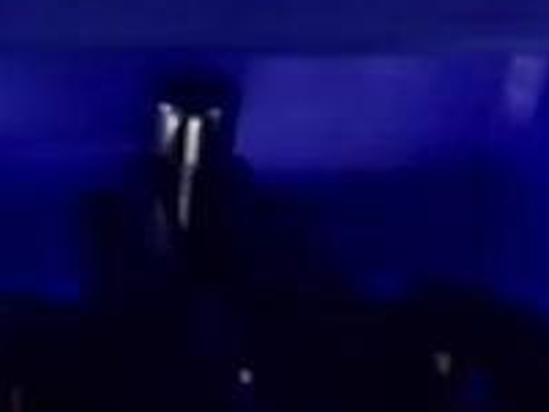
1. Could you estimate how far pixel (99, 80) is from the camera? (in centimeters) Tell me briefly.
Looking through the camera, pixel (99, 80) is about 18.9 cm away.
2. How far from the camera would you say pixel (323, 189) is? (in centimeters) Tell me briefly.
The distance between the lens and pixel (323, 189) is 20.5 cm.
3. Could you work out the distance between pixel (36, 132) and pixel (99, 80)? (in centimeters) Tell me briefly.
A string stretched from pixel (36, 132) to pixel (99, 80) would measure 1.7 cm.
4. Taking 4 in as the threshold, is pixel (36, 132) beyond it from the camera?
yes
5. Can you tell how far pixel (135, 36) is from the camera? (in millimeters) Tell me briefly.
The camera sees pixel (135, 36) at a depth of 107 mm.
